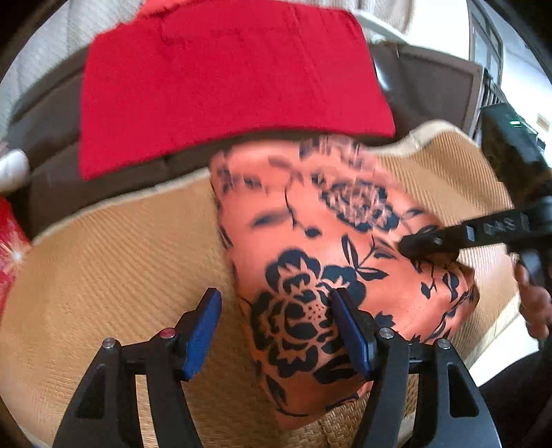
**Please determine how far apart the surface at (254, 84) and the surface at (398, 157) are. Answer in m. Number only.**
0.418

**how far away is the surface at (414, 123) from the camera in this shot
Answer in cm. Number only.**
51.4

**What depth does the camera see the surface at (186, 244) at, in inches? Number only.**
10.5

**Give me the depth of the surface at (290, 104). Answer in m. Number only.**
0.443

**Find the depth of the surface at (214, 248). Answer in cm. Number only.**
26.2

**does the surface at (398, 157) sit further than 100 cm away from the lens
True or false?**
false

